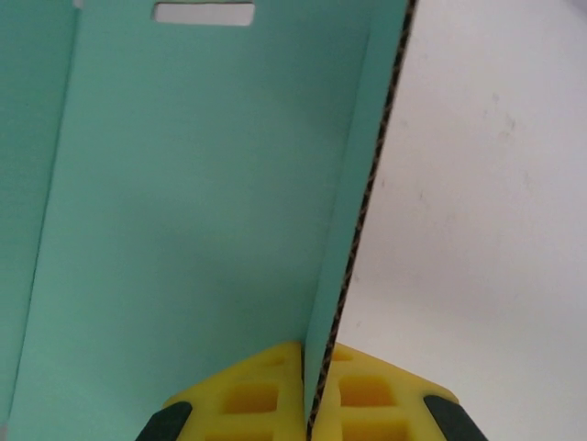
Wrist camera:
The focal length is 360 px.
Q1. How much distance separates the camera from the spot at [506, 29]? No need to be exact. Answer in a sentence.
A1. The z-distance from the camera to the spot at [506, 29] is 0.32 metres.

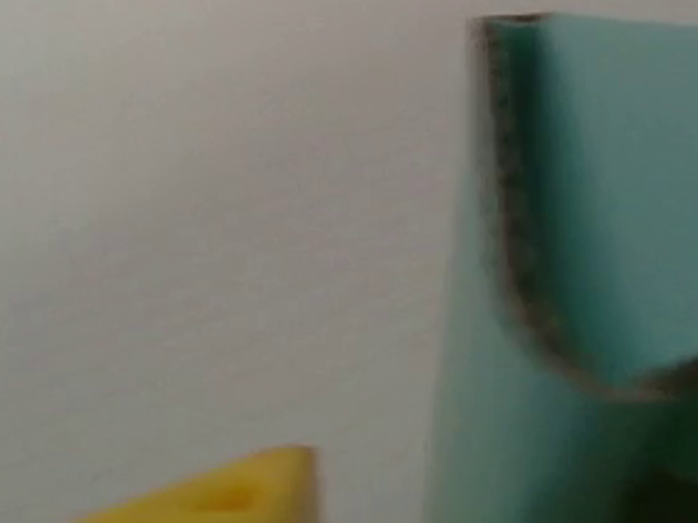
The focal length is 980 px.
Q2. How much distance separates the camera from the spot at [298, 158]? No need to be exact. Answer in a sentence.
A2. The z-distance from the camera to the spot at [298, 158] is 0.16 metres.

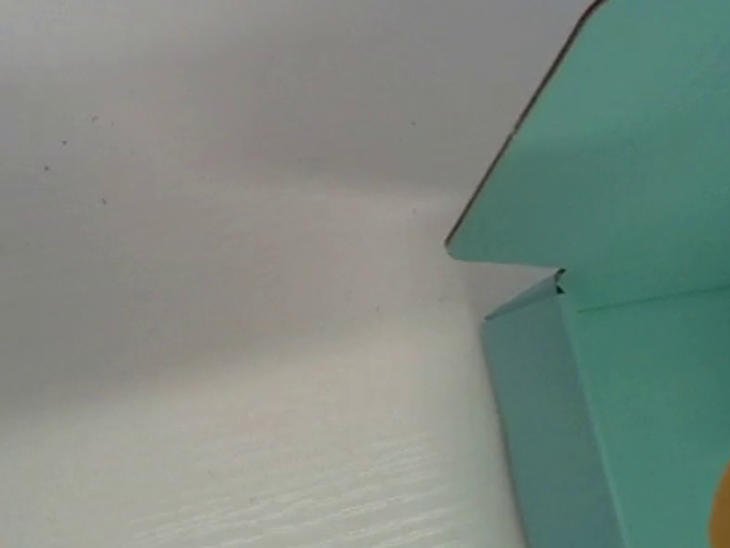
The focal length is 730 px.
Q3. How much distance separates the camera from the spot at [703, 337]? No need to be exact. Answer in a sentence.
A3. The z-distance from the camera to the spot at [703, 337] is 0.23 metres.

